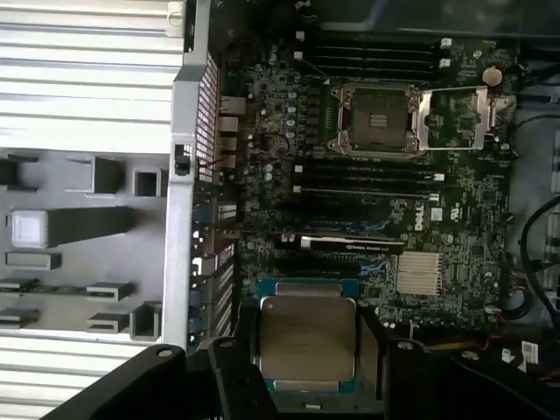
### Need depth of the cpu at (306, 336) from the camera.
It's about 15.5 cm away.

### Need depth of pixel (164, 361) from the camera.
It's about 9.8 cm away.

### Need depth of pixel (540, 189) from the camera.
It's about 37.7 cm away.

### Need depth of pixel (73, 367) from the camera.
It's about 41.2 cm away.

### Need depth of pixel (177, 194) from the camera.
It's about 22.1 cm away.

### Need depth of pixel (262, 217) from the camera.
It's about 37.1 cm away.

